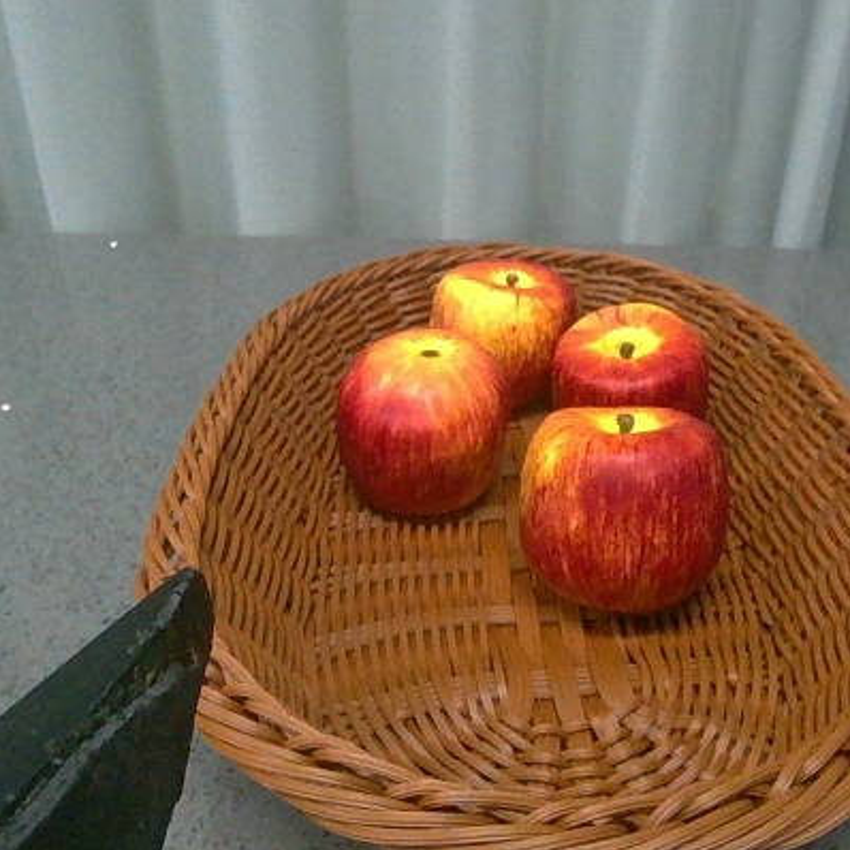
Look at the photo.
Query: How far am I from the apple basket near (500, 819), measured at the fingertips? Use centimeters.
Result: 9.0 centimeters
